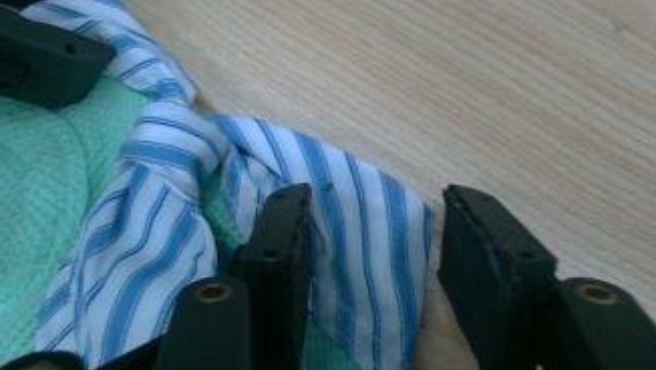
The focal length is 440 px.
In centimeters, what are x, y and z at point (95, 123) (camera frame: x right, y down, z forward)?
(-6.6, -1.7, 12.6)

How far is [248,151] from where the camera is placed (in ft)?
0.33

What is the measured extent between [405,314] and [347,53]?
0.246 ft

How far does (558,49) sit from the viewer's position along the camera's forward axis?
0.395 ft

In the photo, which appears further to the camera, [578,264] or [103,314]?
[578,264]

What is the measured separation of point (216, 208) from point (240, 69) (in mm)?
51

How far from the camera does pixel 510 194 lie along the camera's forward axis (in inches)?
4.36

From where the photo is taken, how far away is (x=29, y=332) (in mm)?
110

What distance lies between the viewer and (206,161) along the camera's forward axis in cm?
10.0

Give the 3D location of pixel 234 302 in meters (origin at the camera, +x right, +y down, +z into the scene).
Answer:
(-0.014, 0.017, 0.064)

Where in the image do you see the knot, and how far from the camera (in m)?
[168, 143], 0.096 m

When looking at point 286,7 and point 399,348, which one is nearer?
point 399,348

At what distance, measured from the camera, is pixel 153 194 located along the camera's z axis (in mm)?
91

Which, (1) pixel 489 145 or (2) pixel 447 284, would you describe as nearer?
(2) pixel 447 284

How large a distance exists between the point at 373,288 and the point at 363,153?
0.04m

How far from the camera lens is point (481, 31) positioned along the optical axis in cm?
12.5

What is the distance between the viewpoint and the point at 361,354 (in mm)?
102

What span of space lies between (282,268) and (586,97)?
9.7 centimetres
